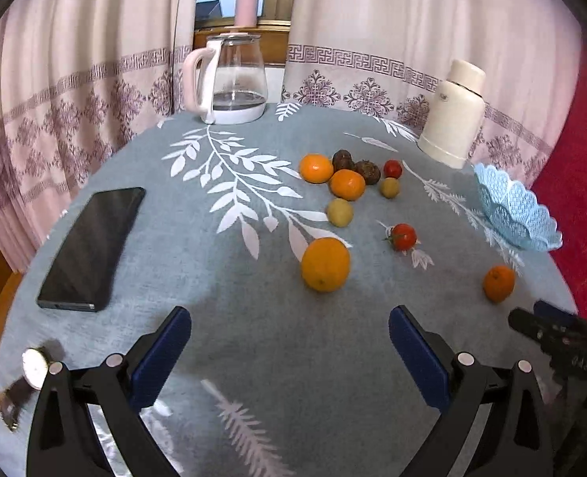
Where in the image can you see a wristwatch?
(33,369)

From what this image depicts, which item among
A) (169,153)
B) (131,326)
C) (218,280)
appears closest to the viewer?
(131,326)

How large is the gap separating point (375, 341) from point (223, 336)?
10.5 centimetres

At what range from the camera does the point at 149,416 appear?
9.6 cm

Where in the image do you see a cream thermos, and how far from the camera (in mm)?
[454, 115], 374 mm

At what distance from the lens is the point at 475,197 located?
35.2 centimetres

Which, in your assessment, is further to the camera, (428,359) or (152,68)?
(152,68)

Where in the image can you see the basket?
[516,210]

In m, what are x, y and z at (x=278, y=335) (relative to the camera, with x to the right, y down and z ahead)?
(-0.010, 0.064, 0.151)

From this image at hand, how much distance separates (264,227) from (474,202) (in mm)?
362

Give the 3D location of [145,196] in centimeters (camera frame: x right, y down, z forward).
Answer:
(-16.8, -4.8, 23.8)

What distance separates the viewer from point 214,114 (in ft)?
1.359

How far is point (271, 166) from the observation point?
313 mm

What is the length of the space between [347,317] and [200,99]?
45.4 centimetres

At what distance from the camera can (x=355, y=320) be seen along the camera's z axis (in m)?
0.166

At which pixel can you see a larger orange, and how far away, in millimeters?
(325, 264), 166 millimeters

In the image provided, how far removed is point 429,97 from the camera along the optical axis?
56.2cm

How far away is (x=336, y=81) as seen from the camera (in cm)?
56.3

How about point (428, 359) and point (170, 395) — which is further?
point (170, 395)

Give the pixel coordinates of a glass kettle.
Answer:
(233, 82)

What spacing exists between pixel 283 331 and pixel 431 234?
0.207 metres

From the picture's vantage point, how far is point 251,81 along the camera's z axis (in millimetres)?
408

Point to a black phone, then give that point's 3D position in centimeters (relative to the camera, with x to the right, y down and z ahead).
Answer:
(92, 248), at (-17.9, 0.8, 16.2)
